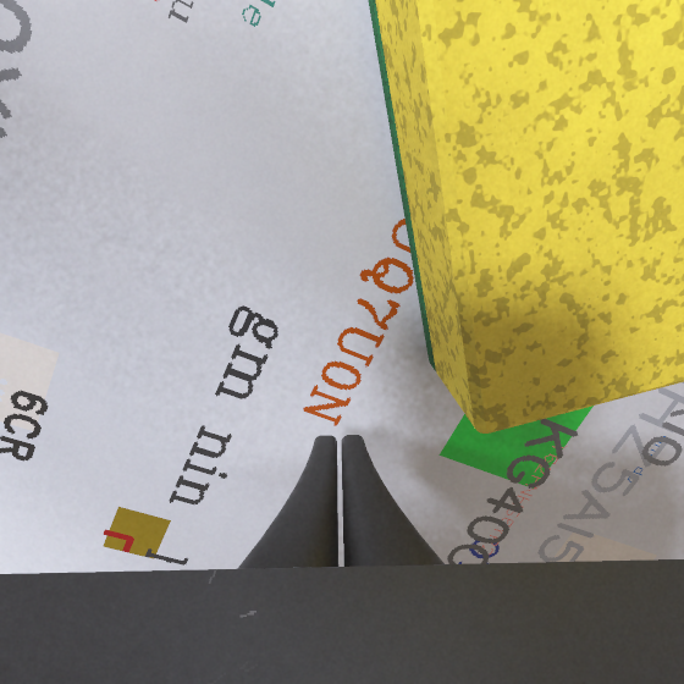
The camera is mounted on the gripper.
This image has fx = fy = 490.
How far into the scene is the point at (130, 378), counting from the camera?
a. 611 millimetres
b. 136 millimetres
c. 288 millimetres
b.
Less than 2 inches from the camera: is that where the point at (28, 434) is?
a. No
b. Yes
a.
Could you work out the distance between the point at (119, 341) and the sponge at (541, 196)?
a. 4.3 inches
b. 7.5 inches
a.
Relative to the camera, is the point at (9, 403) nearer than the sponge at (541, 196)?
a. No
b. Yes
a.
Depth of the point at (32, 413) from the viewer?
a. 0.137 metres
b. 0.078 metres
a.
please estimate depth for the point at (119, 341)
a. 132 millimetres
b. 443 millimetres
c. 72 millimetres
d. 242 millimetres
a.
